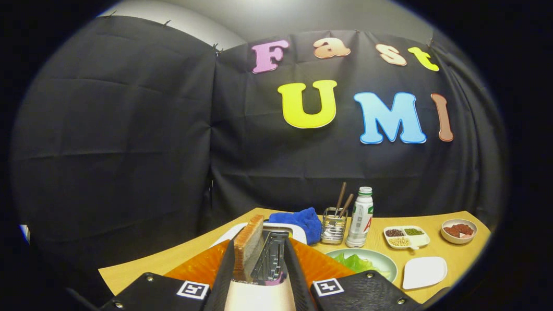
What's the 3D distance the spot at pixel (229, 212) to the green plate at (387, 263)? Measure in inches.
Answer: 37.8in
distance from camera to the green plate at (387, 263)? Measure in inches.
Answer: 10.0in
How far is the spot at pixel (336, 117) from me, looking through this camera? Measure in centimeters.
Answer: 81.1cm
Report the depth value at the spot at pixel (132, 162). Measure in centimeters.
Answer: 60.7cm
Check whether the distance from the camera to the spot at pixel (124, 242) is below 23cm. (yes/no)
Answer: No
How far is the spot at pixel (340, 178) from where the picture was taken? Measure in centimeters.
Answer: 78.3cm
